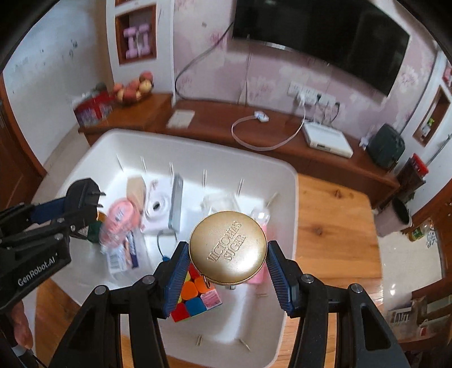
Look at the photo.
Before I do anything, I need to know how wide the round gold compact is. Answer in centimeters. Round it.
=> approx. 5 centimeters
What is the distance between the camera and the colour cube in centimeters? Round it.
=> approx. 15 centimeters
Which is nearest the camera out of the wooden table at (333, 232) and the adapter?
=> the adapter
how far the round gold compact at (228, 249) from the bin at (291, 181)
Answer in centimeters. Round it.
=> approx. 14 centimeters
I need the actual distance from the adapter at (83, 202) to the wooden table, not the on-screen one. Answer in centimeters. Round it.
=> approx. 36 centimeters
